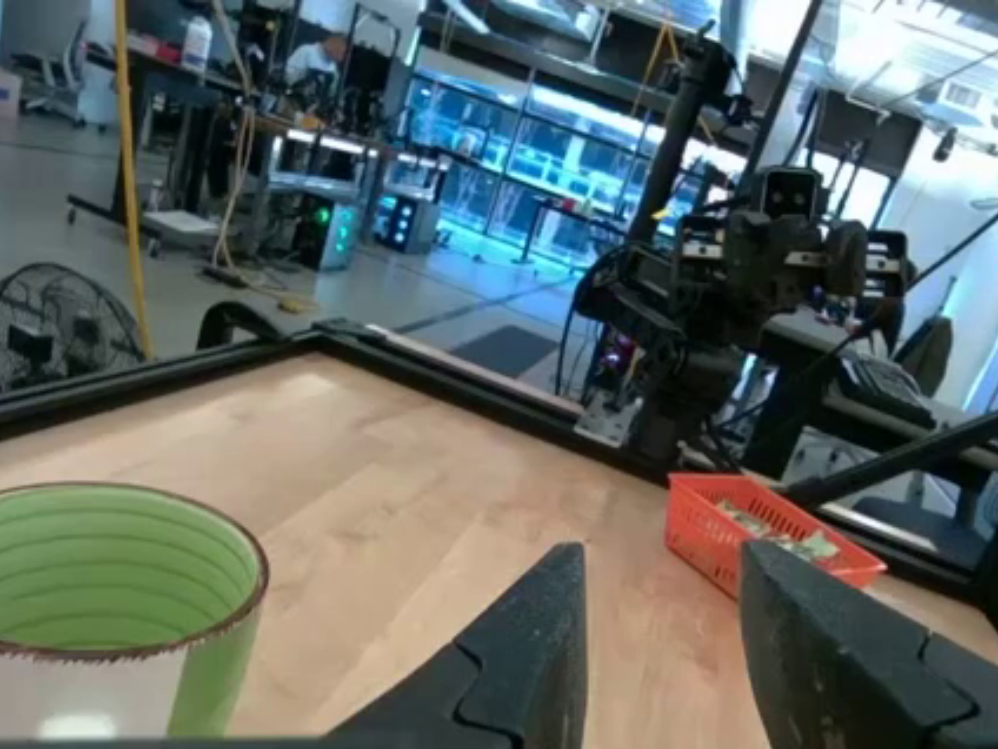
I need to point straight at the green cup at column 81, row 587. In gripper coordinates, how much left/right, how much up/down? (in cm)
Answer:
The gripper should go 17.2 cm left and 7.3 cm down.
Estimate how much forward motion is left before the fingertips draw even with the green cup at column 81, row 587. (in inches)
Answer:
Estimated 4.4 in.
